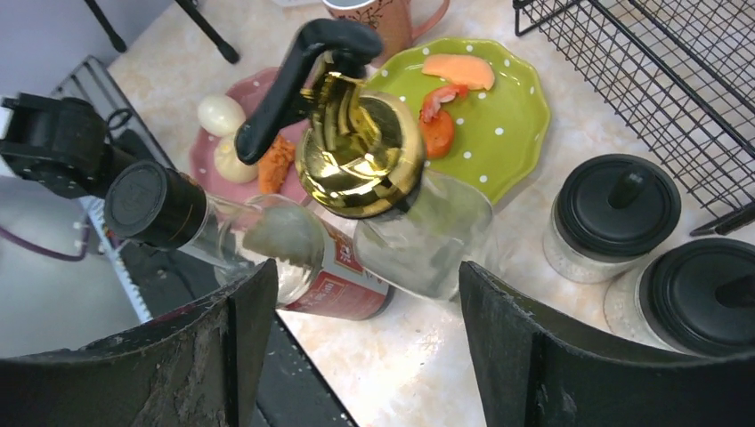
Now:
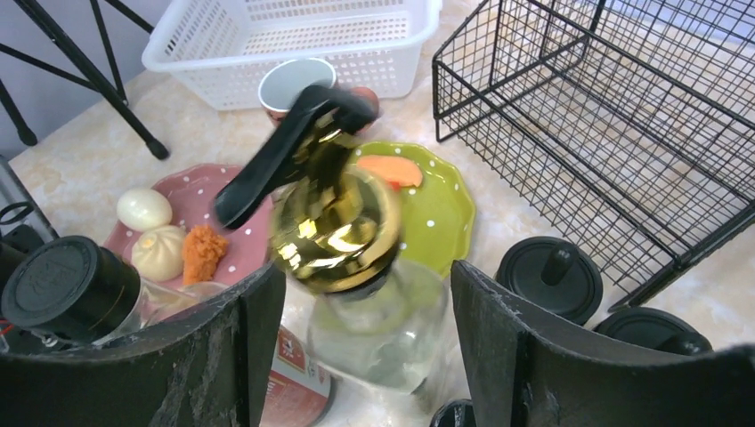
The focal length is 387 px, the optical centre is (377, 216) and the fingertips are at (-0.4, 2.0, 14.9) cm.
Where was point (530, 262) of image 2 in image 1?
[598, 182]
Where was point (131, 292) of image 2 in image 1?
[199, 208]
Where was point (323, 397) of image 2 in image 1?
[381, 294]
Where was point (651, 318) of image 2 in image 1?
[733, 250]
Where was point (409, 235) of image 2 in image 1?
[473, 143]
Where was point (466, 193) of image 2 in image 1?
[542, 98]
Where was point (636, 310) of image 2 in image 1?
[717, 240]
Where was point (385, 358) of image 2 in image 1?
[428, 269]
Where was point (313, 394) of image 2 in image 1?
[372, 292]
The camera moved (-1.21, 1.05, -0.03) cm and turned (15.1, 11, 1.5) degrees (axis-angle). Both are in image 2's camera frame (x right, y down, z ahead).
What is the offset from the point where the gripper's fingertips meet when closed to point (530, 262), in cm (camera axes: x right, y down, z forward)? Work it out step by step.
In image 1: (598, 182)
Lens distortion: small, but the parallax is too slight for a reliable depth
Estimated depth ≈ 24.3 cm
Right of the camera = (x − centre x) × depth / focal length = (530 − 377) × 24.3 / 387 = 9.6 cm
Down from the camera = (y − centre y) × depth / focal length = (262 − 216) × 24.3 / 387 = 2.9 cm
From the fingertips = (right, down, depth) − fingertips = (9.6, 2.9, 24.3) − (-0.4, 2.0, 14.9) = (10.0, 0.9, 9.4) cm
Would the fingertips close on that exact spot? no
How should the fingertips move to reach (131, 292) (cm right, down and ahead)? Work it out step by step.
In image 1: (199, 208)
Lens distortion: small
Corrected for the turn = (199, 208) rotated by (-15.1, -11, -1.5) degrees = (92, 324)
Shift in x = 92 − 131 = -39 px
Pixels from centre = 92 − 377 = -285 px
Depth = (focal length × move right − pixels from centre × move ahead) / shift = (387 × (-1.21) − (-285) × (-0.03)) / (-39) = (-468.27 − 8.55) / (-39) = -476.82 / (-39) = 12.2 cm
Right of the camera = (x − centre x) × depth / focal length = (131 − 377) × 12.2 / 387 = -7.8 cm
Down from the camera = (y − centre y) × depth / focal length = (292 − 216) × 12.2 / 387 = 2.4 cm
From the fingertips = (right, down, depth) − fingertips = (-7.8, 2.4, 12.2) − (-0.4, 2.0, 14.9) = (-7.4, 0.4, -2.7) cm
Would the fingertips close on that exact spot? no
